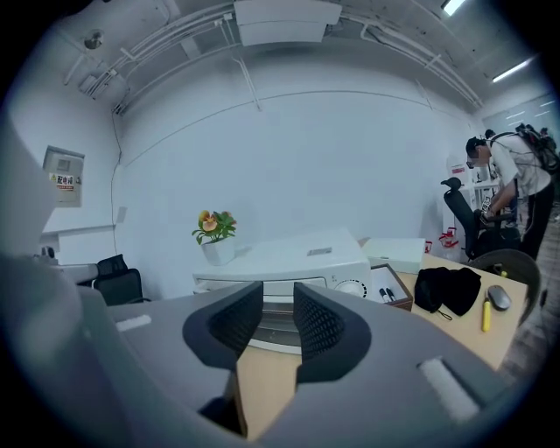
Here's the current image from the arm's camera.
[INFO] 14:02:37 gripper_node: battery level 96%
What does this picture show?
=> It shows a wide-angle view from a gripper facing a white appliance on a table in a white-walled room, with a person off to the right.
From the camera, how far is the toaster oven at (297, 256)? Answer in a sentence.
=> It's roughly 26.5 cm from the lens.
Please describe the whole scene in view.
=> A robot gripper with dark ridged fingers points at a white appliance on a light wooden table, with a potted plant on top of the appliance. To the right are an open box, a black cloth and a few other small items, and a person wearing a backpack-like rig stands beyond the table. The room has white walls, with pipes and lights near the ceiling.
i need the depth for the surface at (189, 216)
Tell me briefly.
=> Depth: 96.5 cm.
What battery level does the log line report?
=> 96%
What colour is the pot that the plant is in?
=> White
